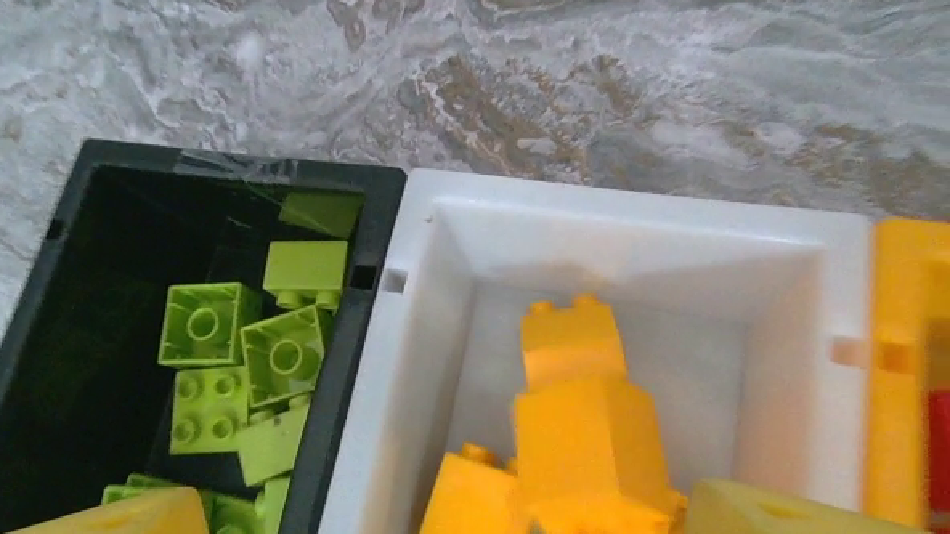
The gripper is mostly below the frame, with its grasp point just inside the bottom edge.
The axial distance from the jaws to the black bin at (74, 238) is 12.5 cm.
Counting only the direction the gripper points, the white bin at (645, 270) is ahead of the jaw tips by 10.4 cm.
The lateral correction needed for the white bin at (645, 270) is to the right.
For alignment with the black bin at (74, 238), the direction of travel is left.
